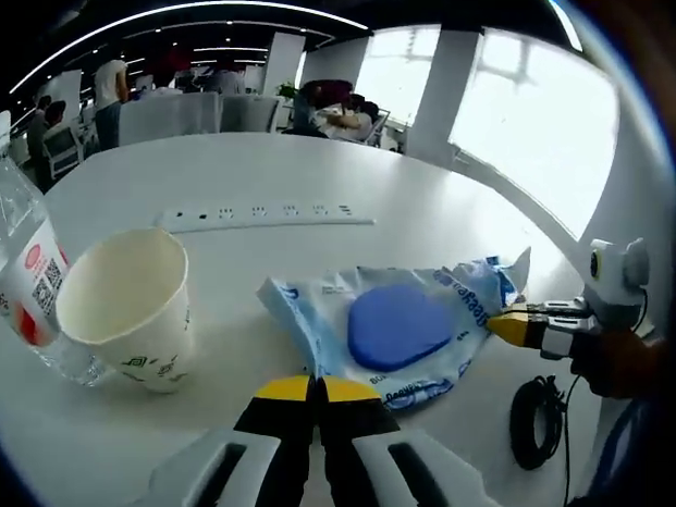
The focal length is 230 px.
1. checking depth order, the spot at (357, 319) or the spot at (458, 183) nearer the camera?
spot at (357, 319)
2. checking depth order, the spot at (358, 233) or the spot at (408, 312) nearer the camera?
spot at (408, 312)
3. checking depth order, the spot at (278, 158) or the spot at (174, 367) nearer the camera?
spot at (174, 367)
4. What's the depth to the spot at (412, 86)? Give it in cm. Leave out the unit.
242.6
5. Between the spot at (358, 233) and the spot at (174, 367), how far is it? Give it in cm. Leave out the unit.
22.7
